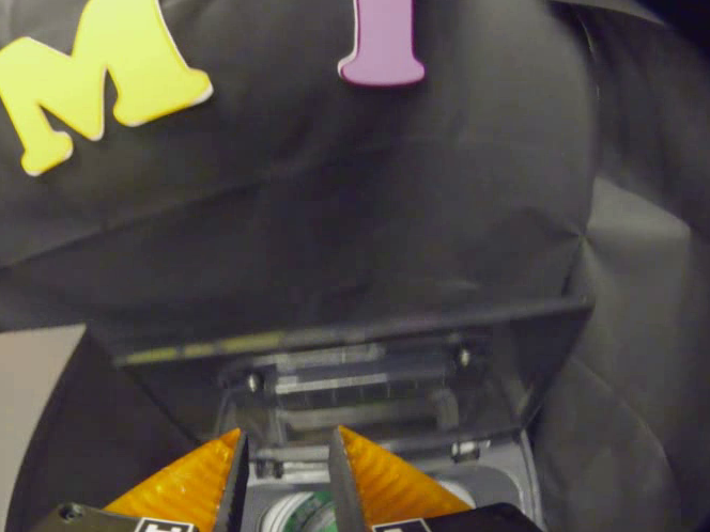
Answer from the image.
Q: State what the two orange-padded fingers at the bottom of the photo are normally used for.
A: They are gripper fingers, used for grasping and holding objects.
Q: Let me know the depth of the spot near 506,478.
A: 252mm
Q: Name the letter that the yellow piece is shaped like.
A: The letter M.
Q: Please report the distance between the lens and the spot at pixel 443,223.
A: 655mm
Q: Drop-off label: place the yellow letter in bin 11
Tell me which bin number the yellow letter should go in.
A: The yellow letter should go in bin 11.
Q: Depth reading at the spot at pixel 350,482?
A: 90mm
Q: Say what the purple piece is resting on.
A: The purple piece is on a black, wrinkled sheet.
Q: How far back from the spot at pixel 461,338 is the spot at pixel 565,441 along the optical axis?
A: 350mm
